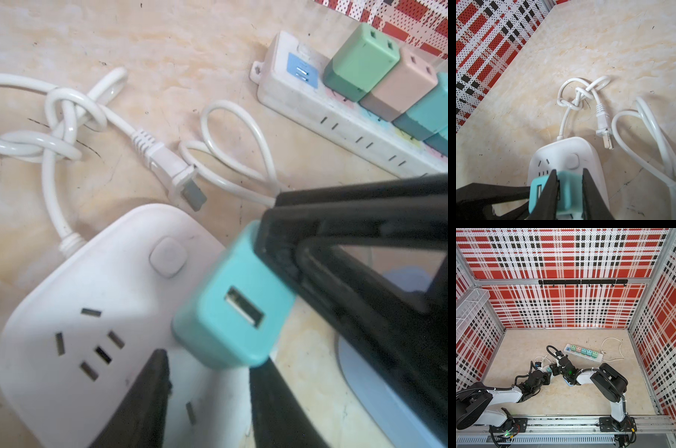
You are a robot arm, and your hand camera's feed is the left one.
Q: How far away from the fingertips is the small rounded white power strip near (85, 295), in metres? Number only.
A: 0.056
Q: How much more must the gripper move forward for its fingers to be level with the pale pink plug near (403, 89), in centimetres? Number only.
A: 18.9
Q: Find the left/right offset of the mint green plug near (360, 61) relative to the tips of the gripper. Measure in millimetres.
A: 131 to the right
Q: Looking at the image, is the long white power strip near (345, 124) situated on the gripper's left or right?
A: right
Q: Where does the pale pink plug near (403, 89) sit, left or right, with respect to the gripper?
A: right
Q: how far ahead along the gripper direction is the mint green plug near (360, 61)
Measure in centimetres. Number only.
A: 18.7
